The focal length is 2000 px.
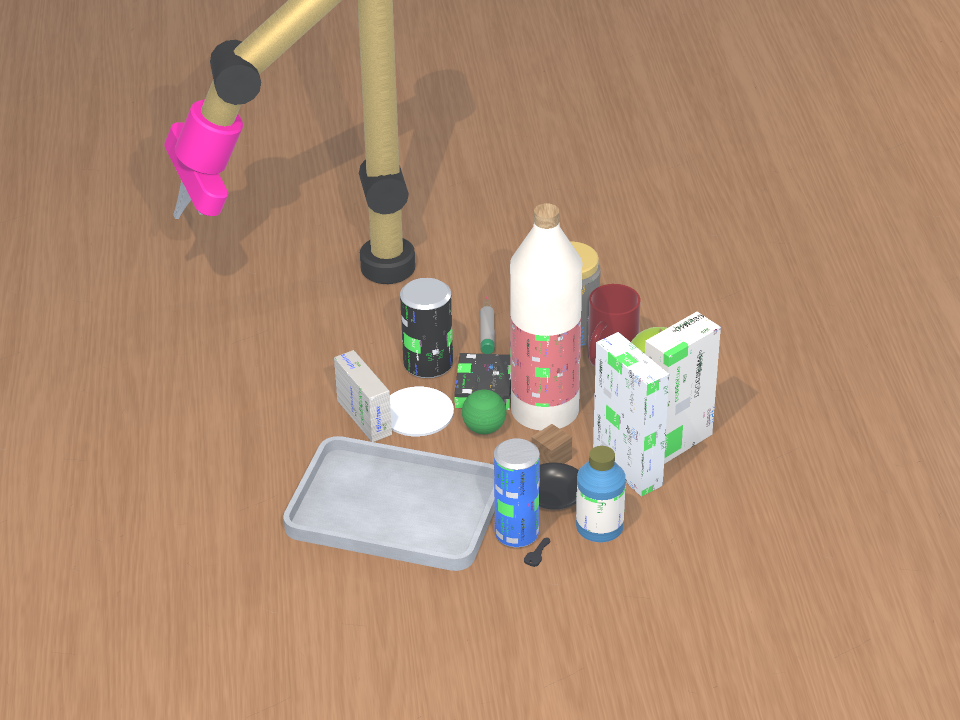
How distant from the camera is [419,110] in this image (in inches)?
123.86

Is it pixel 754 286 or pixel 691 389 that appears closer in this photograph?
pixel 691 389

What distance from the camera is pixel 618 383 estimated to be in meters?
2.398

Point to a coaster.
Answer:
[420, 411]

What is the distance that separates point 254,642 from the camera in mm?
2280

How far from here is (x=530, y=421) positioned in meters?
2.551

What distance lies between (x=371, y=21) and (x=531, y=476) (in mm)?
640

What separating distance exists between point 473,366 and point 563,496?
0.252 m

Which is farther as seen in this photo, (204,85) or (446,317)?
(204,85)

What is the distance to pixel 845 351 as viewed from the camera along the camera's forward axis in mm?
2670

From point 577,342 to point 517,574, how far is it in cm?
31.5

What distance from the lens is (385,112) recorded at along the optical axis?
2.636 metres

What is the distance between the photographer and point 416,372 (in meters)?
2.632

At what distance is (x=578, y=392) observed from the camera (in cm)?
255.6

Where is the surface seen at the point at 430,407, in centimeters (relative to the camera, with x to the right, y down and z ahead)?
(-6.4, 6.1, 258.7)

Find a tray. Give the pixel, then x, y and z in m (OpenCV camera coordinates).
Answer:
(393,503), at (-0.106, 0.175, 2.450)

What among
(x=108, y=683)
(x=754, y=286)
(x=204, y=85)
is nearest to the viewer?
(x=108, y=683)

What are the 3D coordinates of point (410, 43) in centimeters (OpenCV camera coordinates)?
(-11.5, -52.2, 330.5)

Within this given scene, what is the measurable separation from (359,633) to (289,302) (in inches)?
24.90
